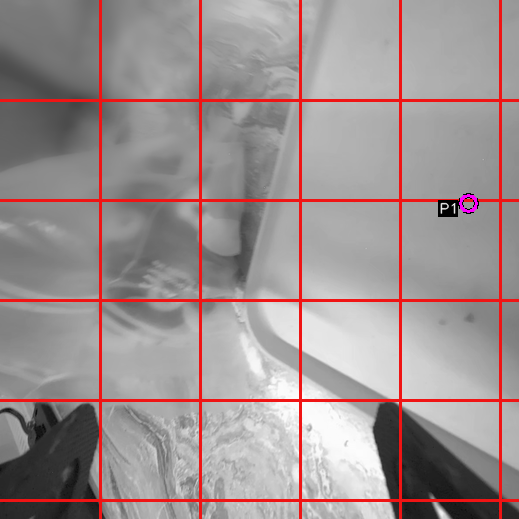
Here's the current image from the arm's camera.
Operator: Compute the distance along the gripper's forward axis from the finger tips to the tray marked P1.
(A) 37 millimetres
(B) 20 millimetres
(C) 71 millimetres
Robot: C
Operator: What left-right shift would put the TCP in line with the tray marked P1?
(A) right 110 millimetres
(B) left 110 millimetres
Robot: A
